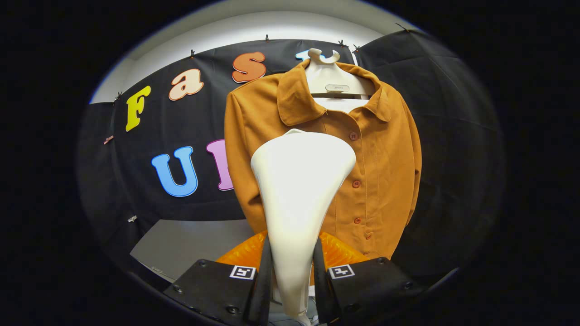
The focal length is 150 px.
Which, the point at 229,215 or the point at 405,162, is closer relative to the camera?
the point at 405,162

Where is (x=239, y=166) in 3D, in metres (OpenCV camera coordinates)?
(-0.096, -0.006, 0.252)

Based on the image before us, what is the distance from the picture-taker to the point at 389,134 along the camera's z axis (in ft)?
0.82

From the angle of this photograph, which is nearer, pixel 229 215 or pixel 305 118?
pixel 305 118

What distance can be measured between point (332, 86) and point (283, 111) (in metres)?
0.12

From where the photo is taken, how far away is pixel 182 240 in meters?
0.32

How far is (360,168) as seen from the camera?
0.840 ft

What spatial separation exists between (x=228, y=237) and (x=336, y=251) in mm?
368

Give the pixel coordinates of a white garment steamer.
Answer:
(301,181)

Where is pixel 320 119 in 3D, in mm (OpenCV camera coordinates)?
(46, -95, 232)

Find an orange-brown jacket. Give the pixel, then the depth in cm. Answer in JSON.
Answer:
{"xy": [380, 172], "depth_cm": 26.2}

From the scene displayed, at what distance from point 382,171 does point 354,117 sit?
13.5 cm

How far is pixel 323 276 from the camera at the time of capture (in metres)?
0.06

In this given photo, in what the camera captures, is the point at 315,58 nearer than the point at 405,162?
Yes

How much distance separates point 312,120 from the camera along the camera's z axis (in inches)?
9.02

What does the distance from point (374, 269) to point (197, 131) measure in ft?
2.96

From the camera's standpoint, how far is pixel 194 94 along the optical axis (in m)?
0.61

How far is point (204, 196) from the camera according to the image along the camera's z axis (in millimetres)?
771

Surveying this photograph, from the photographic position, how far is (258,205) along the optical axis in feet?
0.83
